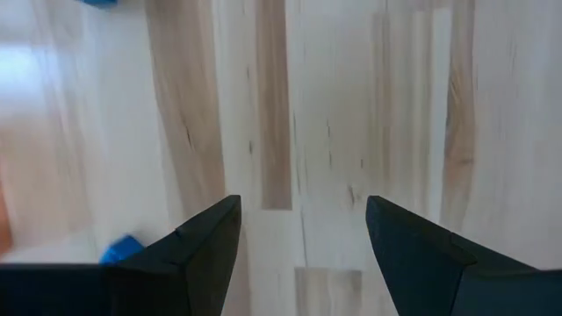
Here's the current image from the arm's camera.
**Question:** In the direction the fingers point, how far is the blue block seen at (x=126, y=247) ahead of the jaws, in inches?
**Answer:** Approx. 2.9 inches

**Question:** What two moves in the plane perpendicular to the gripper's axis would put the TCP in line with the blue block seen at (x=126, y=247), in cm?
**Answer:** 12.4 centimeters left, then 7.4 centimeters down

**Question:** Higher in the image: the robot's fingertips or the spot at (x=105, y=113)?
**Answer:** The spot at (x=105, y=113)

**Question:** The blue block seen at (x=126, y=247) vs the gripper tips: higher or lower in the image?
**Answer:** Lower

